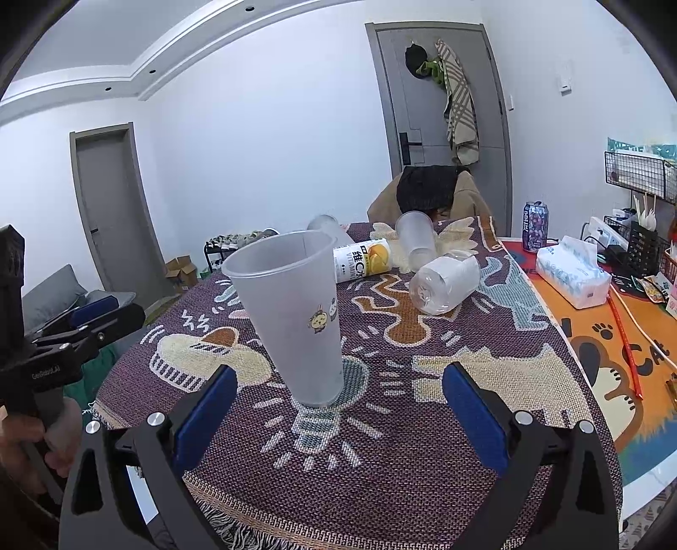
Operator: Teleop here, how wide is the white-labelled bottle so I can set the jaws, in cm?
Robot: Approx. 6.9cm
Operator: Which is the far one, the frosted cup or the upright drink can?
Robot: The upright drink can
Operator: Which is further off, the white-labelled bottle or the patterned cloth?
Robot: The white-labelled bottle
